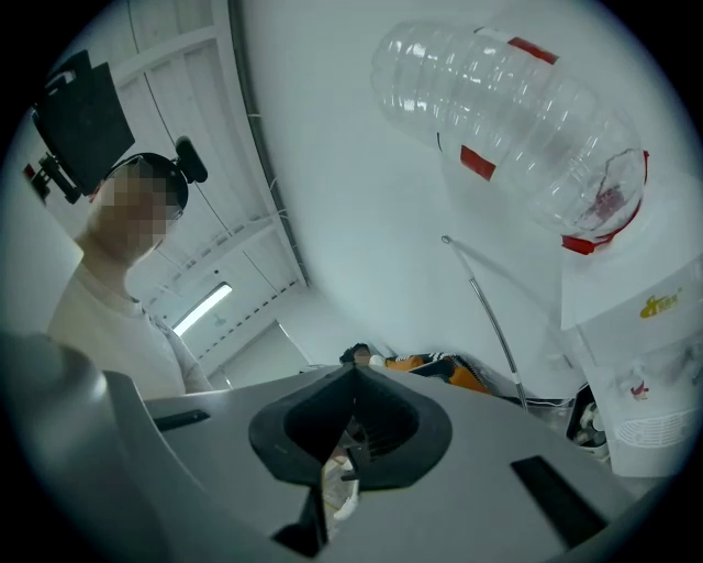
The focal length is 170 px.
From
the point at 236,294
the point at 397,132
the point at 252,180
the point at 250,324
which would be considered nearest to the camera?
the point at 397,132

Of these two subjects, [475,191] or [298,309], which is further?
[298,309]

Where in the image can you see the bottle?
[516, 120]

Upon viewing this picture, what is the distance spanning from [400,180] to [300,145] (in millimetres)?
739

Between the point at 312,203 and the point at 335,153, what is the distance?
572 mm

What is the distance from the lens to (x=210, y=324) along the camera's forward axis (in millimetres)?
2313

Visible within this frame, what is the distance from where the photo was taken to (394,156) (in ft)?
1.585

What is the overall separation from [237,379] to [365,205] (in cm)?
393.4

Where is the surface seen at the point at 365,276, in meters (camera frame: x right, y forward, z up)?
(0.075, 1.260, 0.044)

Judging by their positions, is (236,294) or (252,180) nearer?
(252,180)

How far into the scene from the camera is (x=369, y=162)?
574 mm

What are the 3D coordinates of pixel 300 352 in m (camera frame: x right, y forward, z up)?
(-1.051, 2.948, -1.339)

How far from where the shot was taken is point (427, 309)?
34.60 inches

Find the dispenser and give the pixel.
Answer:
(642,363)

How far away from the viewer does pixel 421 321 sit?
3.315 ft

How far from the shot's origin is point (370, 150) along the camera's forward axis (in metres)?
0.531

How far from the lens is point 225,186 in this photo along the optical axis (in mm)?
1259

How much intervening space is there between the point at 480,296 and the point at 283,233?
86.65 inches

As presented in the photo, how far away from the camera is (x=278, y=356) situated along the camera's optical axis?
2984 millimetres
